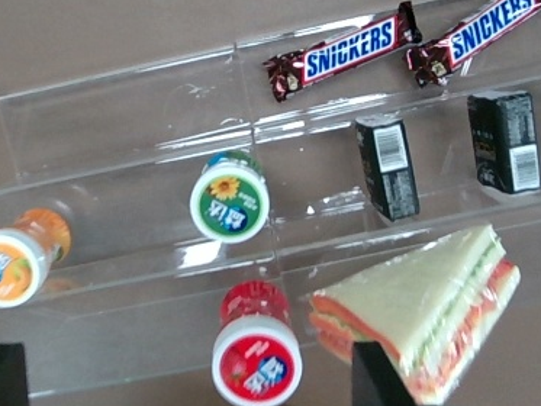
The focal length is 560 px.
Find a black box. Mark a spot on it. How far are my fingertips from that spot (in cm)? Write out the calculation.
Where the fingertips would meet: at (194, 348), depth ≈ 15.5 cm
Black box: at (502, 119), depth ≈ 40.3 cm
Ahead = object depth - fingertip depth = 40.3 - 15.5 = 24.8 cm
Right of the fingertips ≈ 20.8 cm
Down from the fingertips ≈ -8.0 cm
Total distance = √(ahead² + right² + down²) = √(24.8² + 20.8² + (-8.0)²) = 33.3 cm
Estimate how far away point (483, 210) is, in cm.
40.9
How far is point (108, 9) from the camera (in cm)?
53.9
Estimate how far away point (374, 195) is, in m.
0.43
